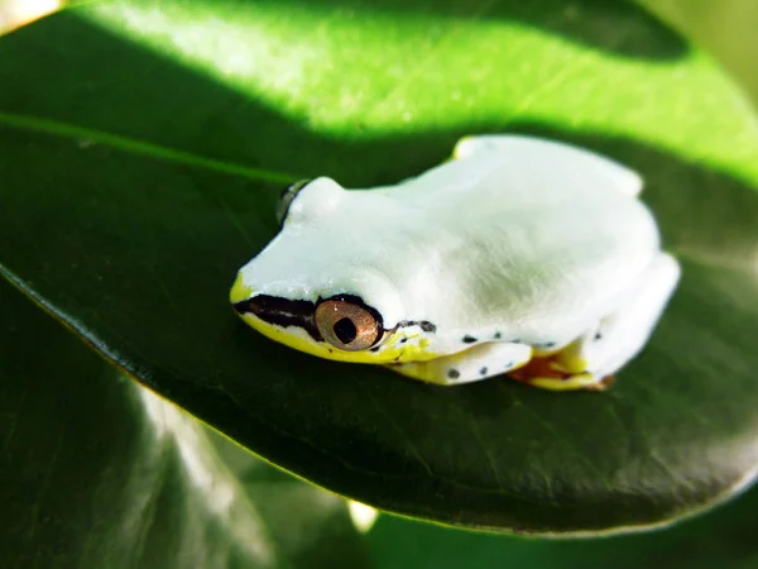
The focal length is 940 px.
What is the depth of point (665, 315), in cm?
7.2
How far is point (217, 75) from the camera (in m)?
0.066
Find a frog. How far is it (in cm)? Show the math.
Position in the image: (469, 267)
Endpoints: (234, 282), (677, 263)
Size in pixels = √((677 − 234)² + (282 − 263)²) = 443 px
True size ≈ 3.0 cm
Depth = focal length × true size ÷ size in pixels = 940 × 3.0 ÷ 443 = 6.4 cm
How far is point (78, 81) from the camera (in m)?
0.064
